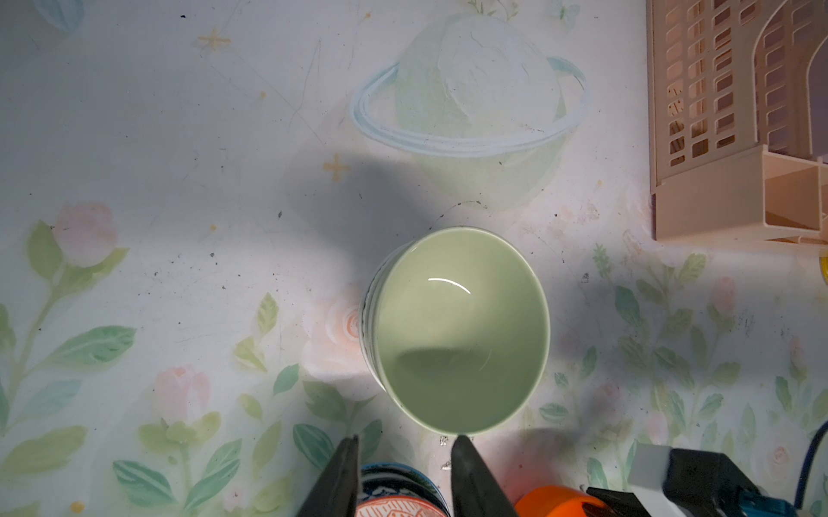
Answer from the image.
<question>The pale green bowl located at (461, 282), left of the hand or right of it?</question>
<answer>Compared with the jaws, the pale green bowl located at (461, 282) is off to the right.</answer>
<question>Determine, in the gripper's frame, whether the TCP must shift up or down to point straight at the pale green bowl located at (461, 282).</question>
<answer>For pointing at the pale green bowl located at (461, 282), the required vertical shift in the gripper frame is down.</answer>
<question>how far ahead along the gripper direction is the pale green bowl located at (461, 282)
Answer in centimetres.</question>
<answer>The approach depth from the fingertips to the pale green bowl located at (461, 282) is about 17.0 centimetres.</answer>
